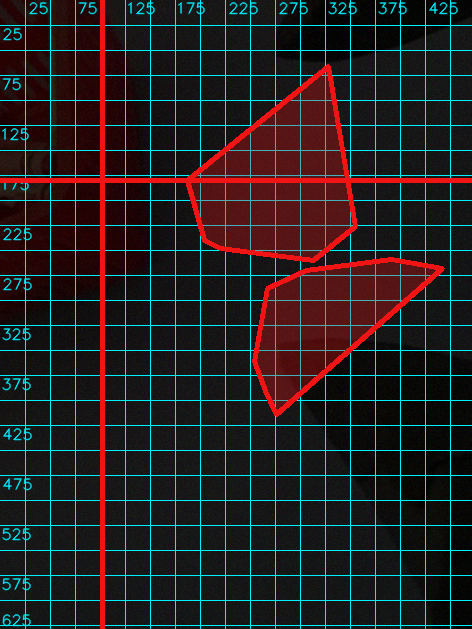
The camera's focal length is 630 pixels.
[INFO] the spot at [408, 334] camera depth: 152 mm
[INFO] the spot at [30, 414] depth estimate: 195 mm
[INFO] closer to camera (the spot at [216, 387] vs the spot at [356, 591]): The spot at [356, 591]
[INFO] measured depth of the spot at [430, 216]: 159 mm
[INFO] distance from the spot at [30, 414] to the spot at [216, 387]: 64 mm
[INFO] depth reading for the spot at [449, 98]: 167 mm
